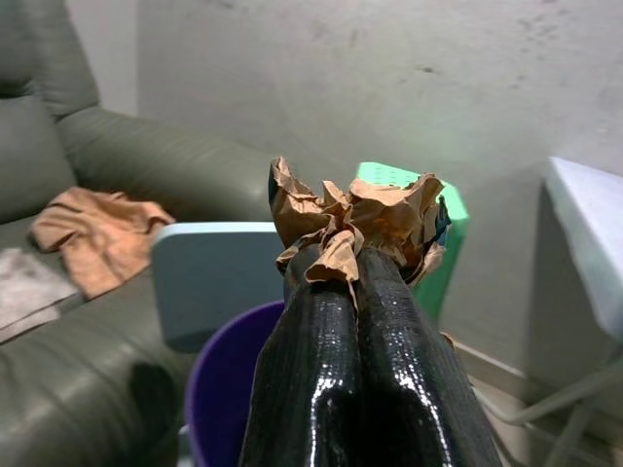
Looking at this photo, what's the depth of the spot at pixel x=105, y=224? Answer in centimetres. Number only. 80.5
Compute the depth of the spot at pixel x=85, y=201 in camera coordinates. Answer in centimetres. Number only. 84.9
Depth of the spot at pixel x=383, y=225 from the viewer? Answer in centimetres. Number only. 11.3
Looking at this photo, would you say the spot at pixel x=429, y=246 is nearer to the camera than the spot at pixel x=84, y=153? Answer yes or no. Yes.
